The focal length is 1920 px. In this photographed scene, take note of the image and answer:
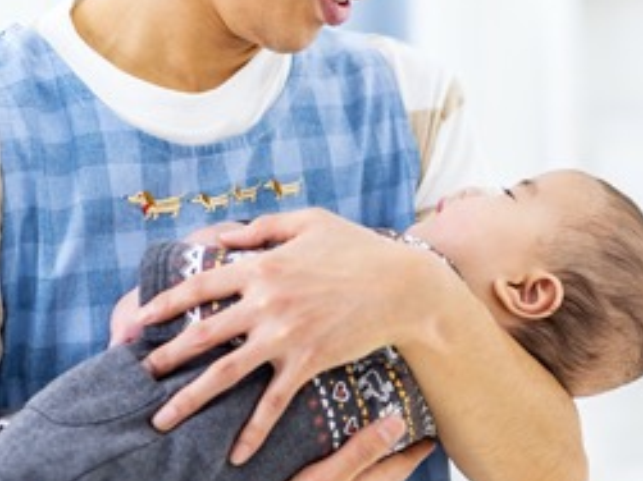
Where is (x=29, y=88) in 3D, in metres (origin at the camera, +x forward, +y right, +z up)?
(1.47, -0.22, 0.12)

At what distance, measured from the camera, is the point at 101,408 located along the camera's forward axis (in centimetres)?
134

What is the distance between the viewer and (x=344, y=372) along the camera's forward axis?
4.65 ft

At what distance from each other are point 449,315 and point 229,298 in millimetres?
160

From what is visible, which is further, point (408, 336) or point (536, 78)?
point (536, 78)

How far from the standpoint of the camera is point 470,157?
165cm

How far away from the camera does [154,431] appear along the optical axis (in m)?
1.35

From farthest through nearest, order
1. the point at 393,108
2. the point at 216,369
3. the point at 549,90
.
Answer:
1. the point at 549,90
2. the point at 393,108
3. the point at 216,369

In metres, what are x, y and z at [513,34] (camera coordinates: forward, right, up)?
(3.51, 0.35, 0.38)

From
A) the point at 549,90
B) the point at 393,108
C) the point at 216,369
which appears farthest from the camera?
the point at 549,90

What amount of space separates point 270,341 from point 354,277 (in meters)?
0.08

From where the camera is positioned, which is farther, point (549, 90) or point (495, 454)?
point (549, 90)

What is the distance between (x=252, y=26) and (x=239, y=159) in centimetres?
11

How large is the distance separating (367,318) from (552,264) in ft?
0.92

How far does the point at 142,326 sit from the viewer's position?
1.39m

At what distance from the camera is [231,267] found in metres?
1.36

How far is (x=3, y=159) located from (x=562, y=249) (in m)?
0.46

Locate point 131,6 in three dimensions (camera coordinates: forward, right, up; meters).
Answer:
(1.52, -0.15, 0.19)

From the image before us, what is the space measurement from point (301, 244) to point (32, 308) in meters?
0.23

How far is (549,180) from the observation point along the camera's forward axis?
1.63 meters

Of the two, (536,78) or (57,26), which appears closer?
(57,26)

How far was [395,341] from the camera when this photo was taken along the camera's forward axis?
4.51 ft

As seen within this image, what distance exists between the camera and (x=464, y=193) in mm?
1601
